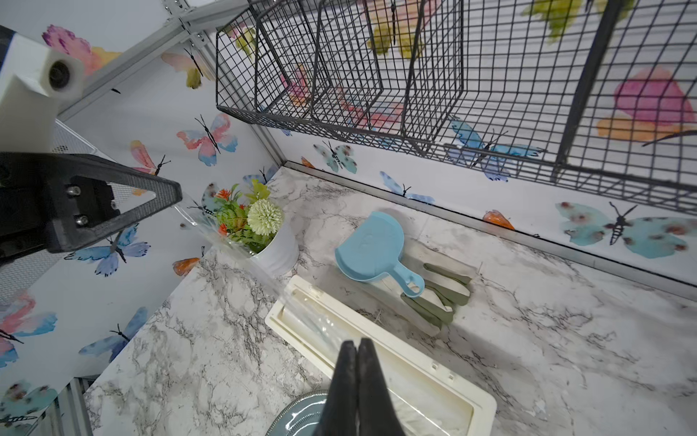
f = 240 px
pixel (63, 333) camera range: 55.0 centimeters
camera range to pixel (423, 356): 31.3 centimeters
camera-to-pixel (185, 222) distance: 68.6 centimeters
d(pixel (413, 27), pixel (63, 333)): 89.6 centimeters
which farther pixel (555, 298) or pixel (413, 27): pixel (555, 298)
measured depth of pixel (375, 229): 52.5 centimeters
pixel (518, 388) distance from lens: 32.9 centimeters
